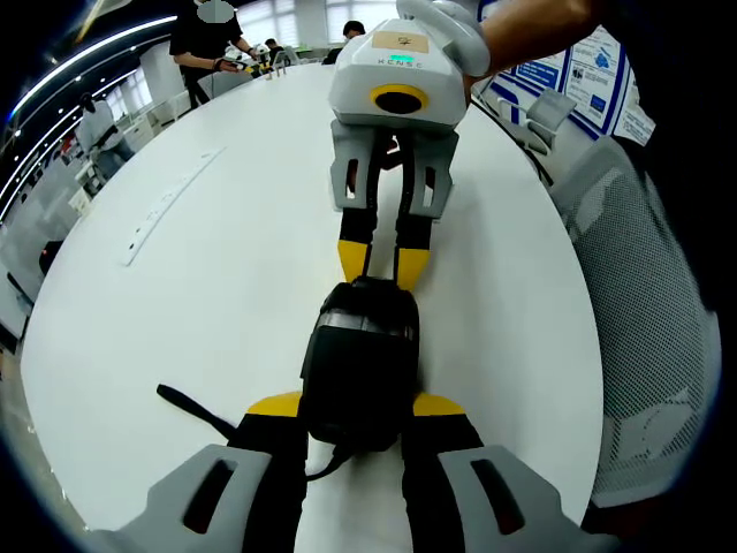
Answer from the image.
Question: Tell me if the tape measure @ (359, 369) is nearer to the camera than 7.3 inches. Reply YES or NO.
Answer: YES

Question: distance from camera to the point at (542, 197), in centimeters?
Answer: 28.3 centimeters

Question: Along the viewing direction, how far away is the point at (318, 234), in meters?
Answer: 0.240 meters

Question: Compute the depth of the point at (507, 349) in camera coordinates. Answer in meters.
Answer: 0.174 meters

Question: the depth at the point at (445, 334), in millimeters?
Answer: 184 millimeters

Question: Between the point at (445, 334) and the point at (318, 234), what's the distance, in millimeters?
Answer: 153 millimeters

